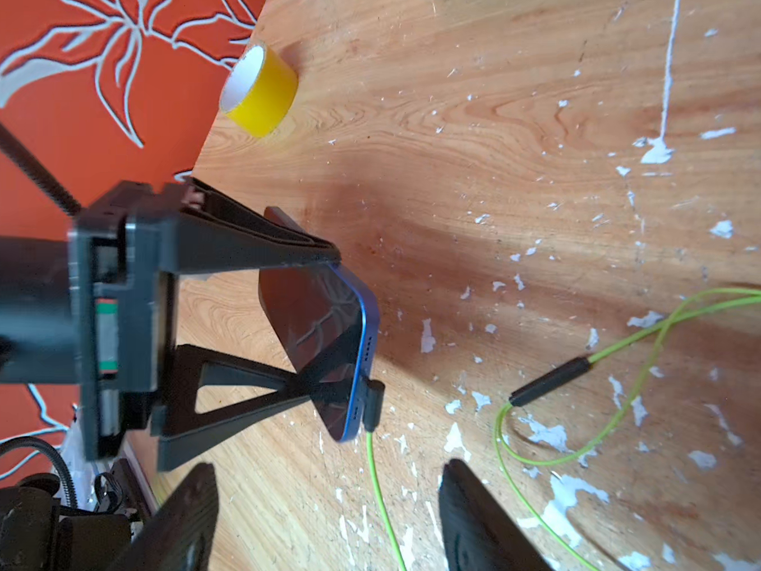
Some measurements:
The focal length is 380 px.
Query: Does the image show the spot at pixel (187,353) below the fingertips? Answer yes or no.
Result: No.
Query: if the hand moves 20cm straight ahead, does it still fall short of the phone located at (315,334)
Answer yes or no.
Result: No.
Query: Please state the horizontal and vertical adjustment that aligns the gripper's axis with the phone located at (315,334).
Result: 0.9cm to the left and 2.8cm down.
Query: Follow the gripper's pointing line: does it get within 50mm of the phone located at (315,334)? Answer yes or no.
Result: Yes.
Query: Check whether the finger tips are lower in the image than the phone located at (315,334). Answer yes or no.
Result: Yes.
